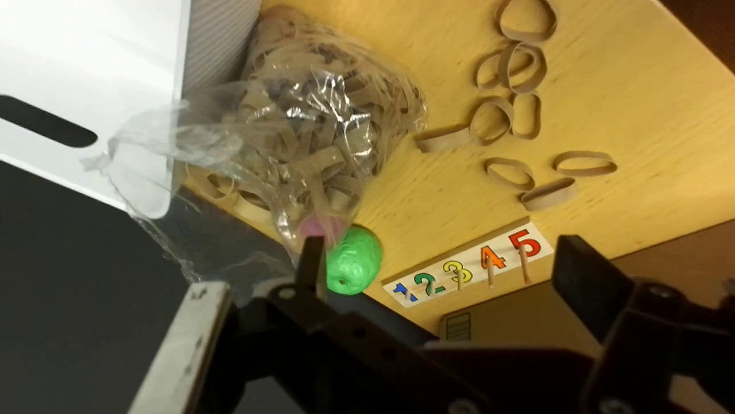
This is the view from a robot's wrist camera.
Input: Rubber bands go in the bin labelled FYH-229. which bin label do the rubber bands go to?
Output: They go in the bin labelled FYH-229.
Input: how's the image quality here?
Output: A bit soft, with glare on the plastic
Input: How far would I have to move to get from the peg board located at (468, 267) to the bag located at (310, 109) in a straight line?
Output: 33.1 centimeters
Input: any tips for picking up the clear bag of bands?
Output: Grip it gently around the filled part and keep it upright so the bands don't spill out.
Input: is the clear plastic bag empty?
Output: No, it's full of tan rubber bands.
